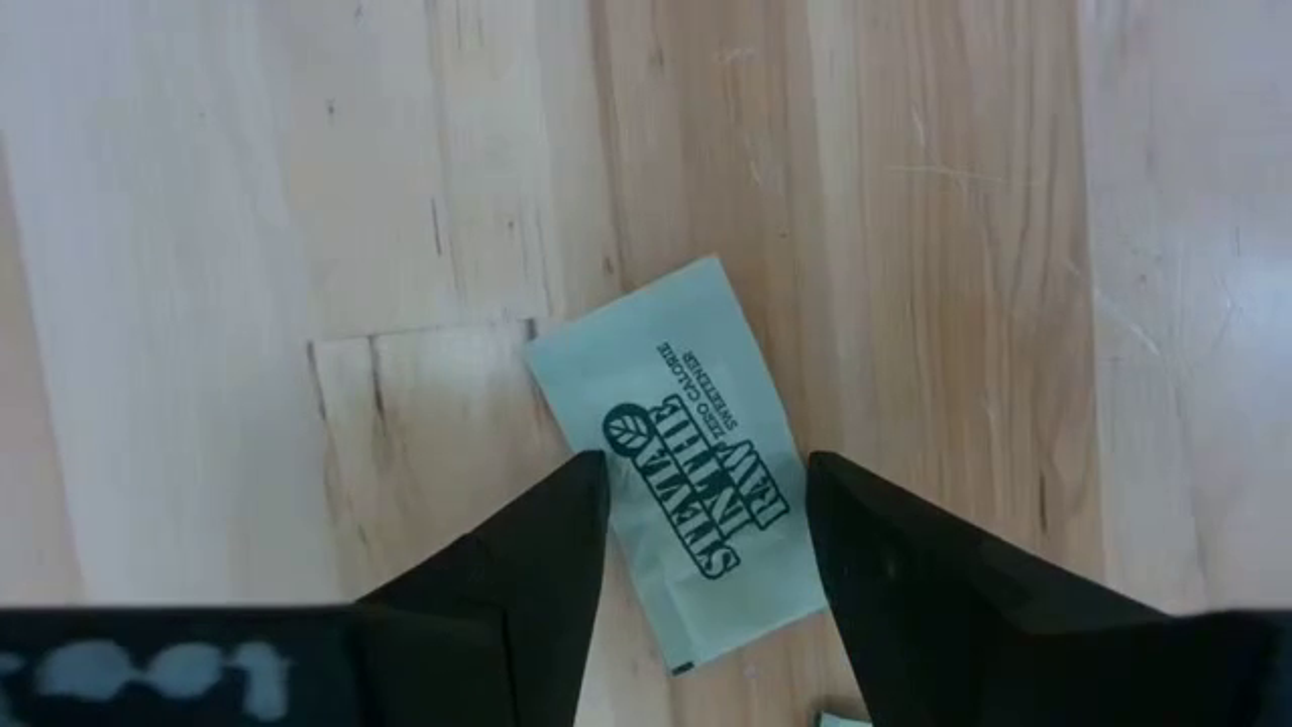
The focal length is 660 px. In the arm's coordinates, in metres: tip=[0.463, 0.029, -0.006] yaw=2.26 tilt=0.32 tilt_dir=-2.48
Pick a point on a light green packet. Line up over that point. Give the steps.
Light green packet: at (653, 376)
Going straight down, the gripper lands at: (711, 484)
Offset right in the image ≈ -0.010 m
Offset up in the image ≈ 0.018 m
Image right, in the arm's axes = (cos(yaw), sin(yaw)) = (cos(2.26), sin(2.26)) = (-0.636, 0.772)
Image up, in the arm's axes = (-sin(yaw), cos(yaw)) = (-0.772, -0.636)
Move = offset right · image right + offset up · image up = -0.010 · (-0.636, 0.772) + 0.018 · (-0.772, -0.636) = (-0.008, -0.019) m
New position = tip + move = (0.463, 0.029) + (-0.008, -0.019) = (0.455, 0.010) m
Length of the move = √((-0.008)² + (-0.019)²) = 0.021 m
Lined up before moving (within 0.02 m)? 0.021 ≥ 0.02, so no
